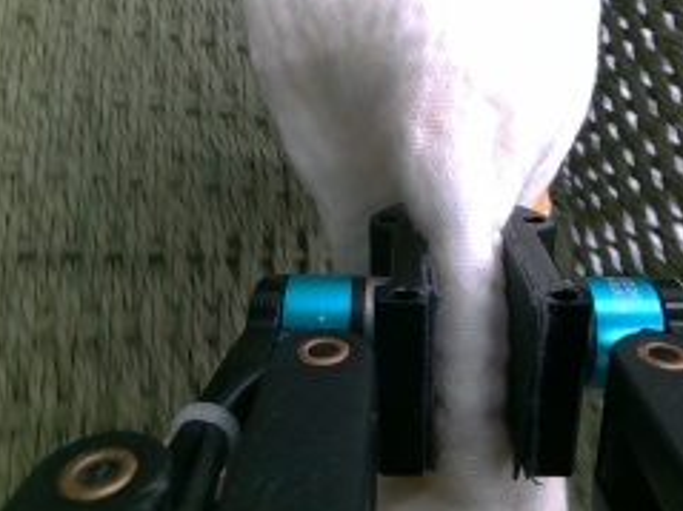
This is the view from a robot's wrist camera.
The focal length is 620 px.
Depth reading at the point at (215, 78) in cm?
20.0 centimetres
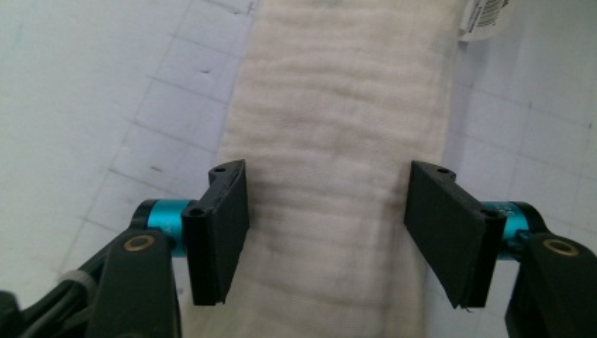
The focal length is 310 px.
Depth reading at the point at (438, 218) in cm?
7.9 centimetres
